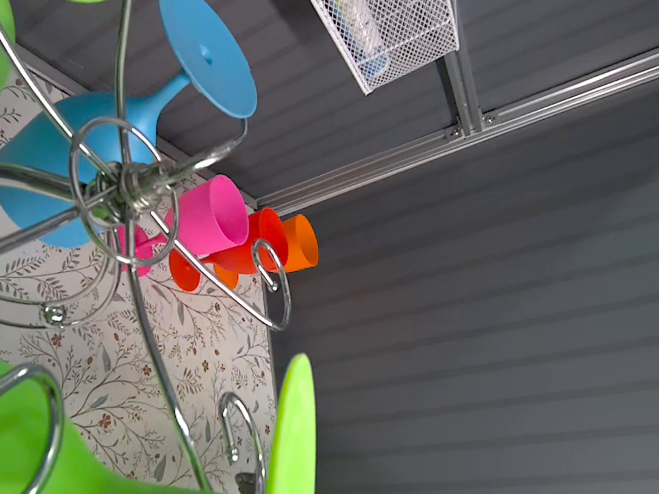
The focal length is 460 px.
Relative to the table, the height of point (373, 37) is 0.372 metres.
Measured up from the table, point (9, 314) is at 0.000 metres.
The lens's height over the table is 0.444 metres.
